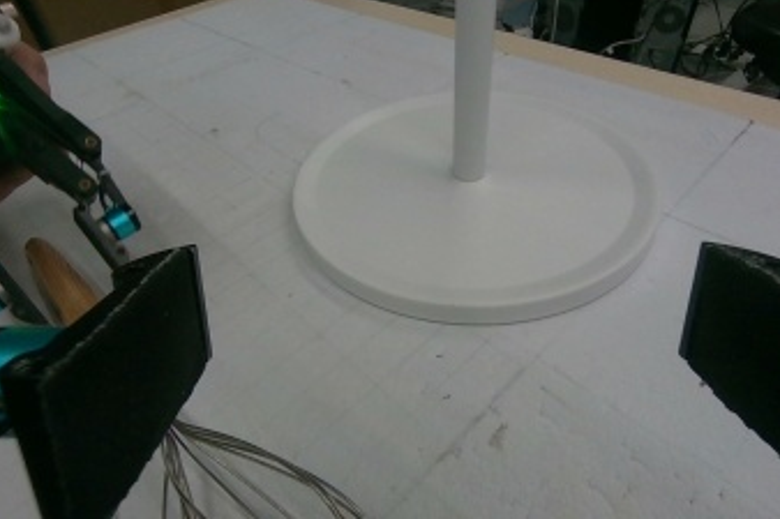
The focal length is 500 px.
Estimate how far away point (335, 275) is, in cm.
24.9
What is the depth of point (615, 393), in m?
0.196
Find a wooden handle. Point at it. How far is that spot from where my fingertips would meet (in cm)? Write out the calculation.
Where the fingertips would meet: at (429, 270), depth ≈ 11.2 cm
Wooden handle: at (68, 294), depth ≈ 23.4 cm
Ahead = object depth - fingertip depth = 23.4 - 11.2 = 12.2 cm
Right of the fingertips ≈ -16.0 cm
Down from the fingertips ≈ 1.8 cm
Straight-line distance = √(ahead² + right² + down²) = √(12.2² + (-16.0)² + 1.8²) = 20.2 cm
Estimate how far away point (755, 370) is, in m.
0.076
